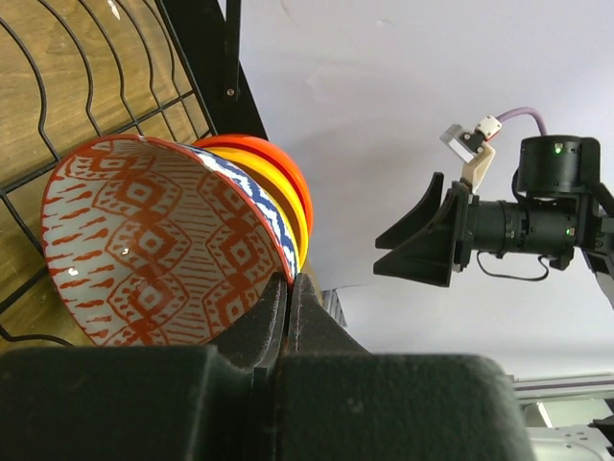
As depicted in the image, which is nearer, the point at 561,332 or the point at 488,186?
the point at 488,186

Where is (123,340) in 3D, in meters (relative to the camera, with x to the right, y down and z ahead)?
(-0.088, 0.050, 0.176)

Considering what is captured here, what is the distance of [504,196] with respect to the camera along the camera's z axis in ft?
1.962

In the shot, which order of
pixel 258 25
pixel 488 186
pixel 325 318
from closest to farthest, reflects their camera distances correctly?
pixel 325 318 → pixel 258 25 → pixel 488 186

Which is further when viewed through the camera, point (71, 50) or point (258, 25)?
point (258, 25)

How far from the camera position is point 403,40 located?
0.505 meters

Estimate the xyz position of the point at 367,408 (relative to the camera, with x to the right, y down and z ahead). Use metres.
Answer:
(0.005, 0.014, 0.031)

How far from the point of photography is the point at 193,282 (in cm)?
18.3

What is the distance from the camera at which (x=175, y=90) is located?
29.9 cm

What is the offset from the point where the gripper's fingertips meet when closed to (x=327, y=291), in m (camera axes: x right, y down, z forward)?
(0.042, 0.093, 0.598)

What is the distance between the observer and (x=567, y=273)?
0.641 meters

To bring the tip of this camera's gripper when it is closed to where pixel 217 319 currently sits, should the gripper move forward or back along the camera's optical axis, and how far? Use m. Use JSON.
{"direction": "forward", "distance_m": 0.032}

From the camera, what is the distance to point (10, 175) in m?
0.179

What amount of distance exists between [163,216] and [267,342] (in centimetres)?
11.4

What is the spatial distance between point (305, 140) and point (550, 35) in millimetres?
357

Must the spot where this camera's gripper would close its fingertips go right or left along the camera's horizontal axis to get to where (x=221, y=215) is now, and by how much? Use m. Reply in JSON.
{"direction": "left", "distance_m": 0.034}

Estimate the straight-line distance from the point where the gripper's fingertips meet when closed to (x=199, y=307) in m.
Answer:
0.060

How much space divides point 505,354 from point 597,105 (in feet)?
1.577

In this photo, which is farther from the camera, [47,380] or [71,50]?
[71,50]

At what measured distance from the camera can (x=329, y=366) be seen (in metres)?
0.033

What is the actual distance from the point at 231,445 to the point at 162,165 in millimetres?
130

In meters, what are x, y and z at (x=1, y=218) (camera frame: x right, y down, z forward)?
(-0.140, -0.008, 0.168)

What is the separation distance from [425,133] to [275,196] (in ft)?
1.378

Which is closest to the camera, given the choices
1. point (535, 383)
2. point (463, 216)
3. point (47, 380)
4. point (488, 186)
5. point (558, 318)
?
point (47, 380)

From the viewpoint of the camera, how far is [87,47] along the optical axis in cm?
23.8

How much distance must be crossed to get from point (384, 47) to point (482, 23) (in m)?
0.126

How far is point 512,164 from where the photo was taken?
1.877 feet
